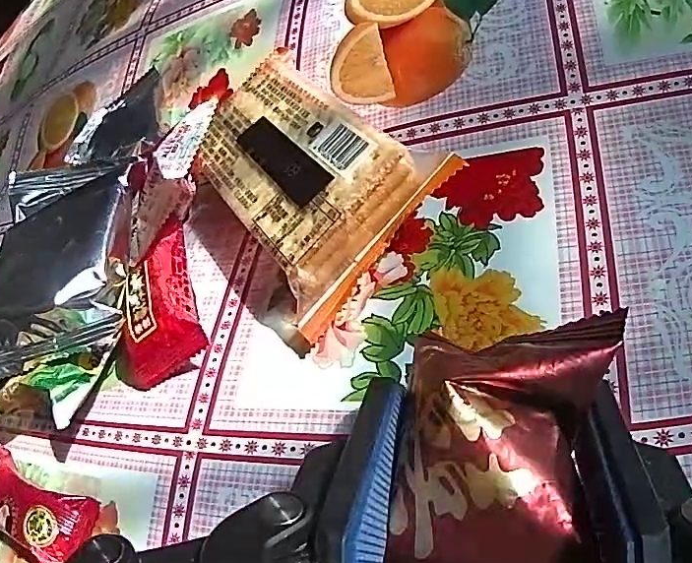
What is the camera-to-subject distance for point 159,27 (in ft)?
1.118

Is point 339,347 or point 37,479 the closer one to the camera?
point 339,347

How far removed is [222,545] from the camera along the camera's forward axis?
7.4 centimetres

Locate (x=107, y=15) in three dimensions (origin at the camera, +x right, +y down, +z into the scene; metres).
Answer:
(-0.186, -0.188, 0.395)

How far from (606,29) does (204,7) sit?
0.232 metres

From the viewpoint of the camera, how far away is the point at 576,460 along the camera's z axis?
0.093 meters

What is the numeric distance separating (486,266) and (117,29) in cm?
32.5

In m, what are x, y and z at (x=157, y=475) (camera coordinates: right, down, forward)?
(-0.063, 0.063, 0.184)

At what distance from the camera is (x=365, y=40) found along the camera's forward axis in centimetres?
25.0

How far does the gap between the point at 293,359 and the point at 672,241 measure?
0.121 m

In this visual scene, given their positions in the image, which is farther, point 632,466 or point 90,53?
point 90,53

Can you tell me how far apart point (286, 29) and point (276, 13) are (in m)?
0.017

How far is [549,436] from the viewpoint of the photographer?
0.096m

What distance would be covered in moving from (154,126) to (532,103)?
6.80 inches

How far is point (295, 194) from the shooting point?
7.87 inches

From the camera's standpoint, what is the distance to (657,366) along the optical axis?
141mm

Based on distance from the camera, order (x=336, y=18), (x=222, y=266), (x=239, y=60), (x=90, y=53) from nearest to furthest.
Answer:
(x=222, y=266)
(x=336, y=18)
(x=239, y=60)
(x=90, y=53)

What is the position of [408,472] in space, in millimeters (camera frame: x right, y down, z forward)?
(10, 33, 100)

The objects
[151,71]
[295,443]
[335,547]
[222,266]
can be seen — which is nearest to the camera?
[335,547]

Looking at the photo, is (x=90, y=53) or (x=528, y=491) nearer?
(x=528, y=491)

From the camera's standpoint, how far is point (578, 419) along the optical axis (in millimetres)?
96

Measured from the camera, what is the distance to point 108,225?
0.211 m

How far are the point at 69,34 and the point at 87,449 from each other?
365mm
